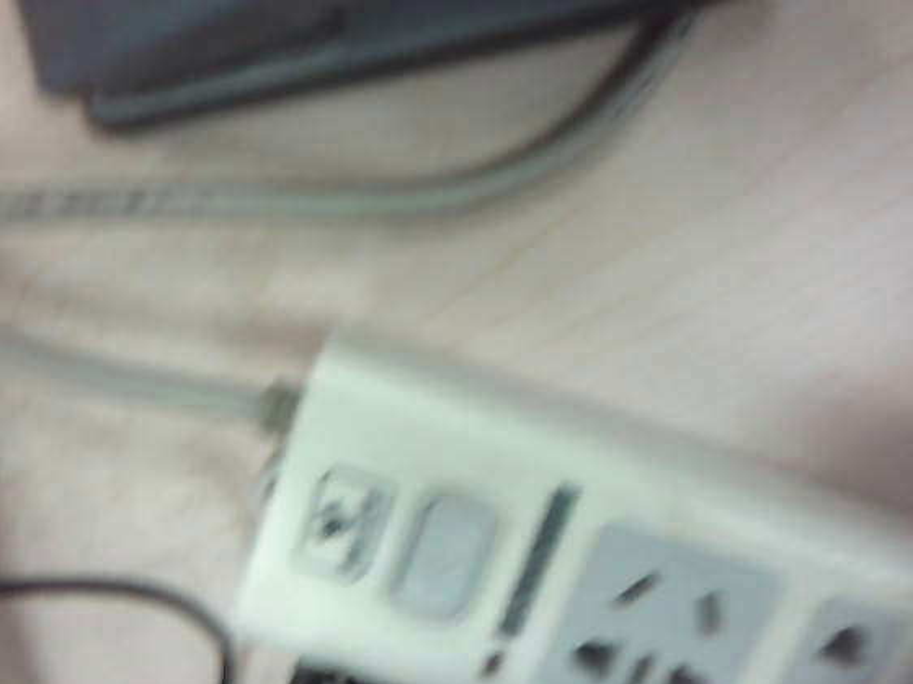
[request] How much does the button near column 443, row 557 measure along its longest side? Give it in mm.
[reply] 23 mm
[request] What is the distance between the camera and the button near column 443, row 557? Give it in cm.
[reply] 12.8 cm
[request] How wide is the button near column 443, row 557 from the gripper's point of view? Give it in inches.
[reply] 0.5 in
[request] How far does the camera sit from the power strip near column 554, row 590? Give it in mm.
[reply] 129 mm
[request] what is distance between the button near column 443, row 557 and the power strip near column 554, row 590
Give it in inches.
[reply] 0.8 in
